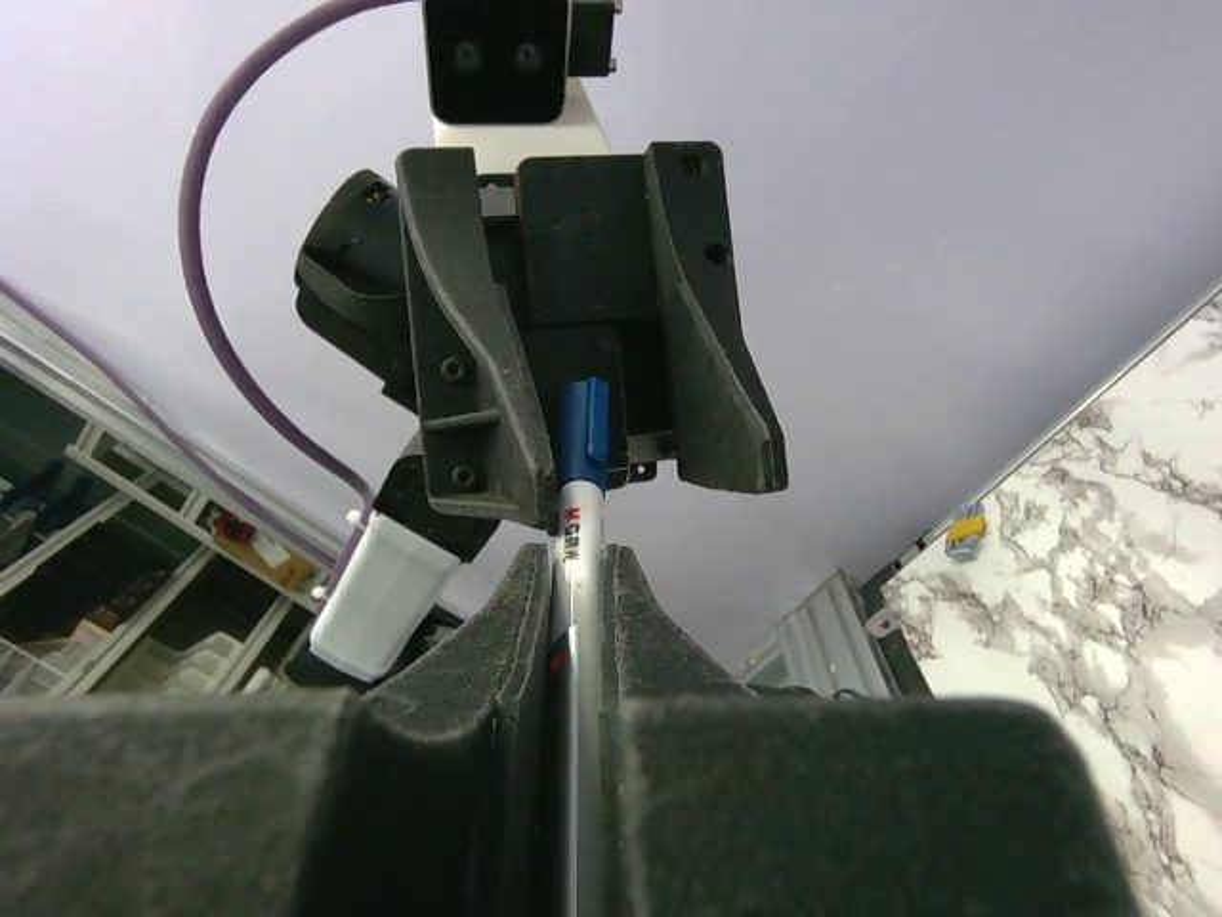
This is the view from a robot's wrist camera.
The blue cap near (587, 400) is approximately 1.1 cm in width.
